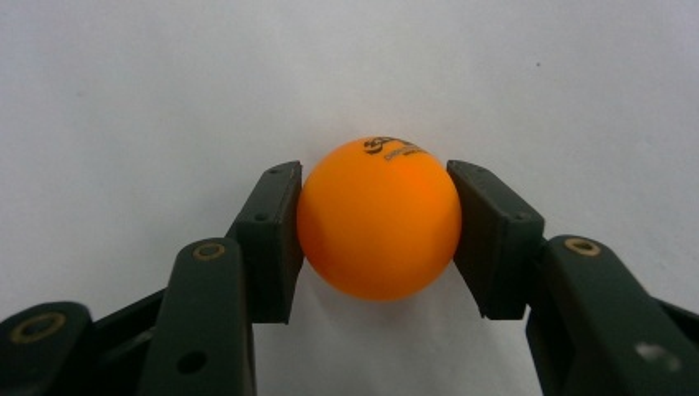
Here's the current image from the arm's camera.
The orange ping-pong ball at 378,218 width (inches)?
1.5

nearer the camera? the white table sheet at 164,81 or the orange ping-pong ball at 378,218
orange ping-pong ball

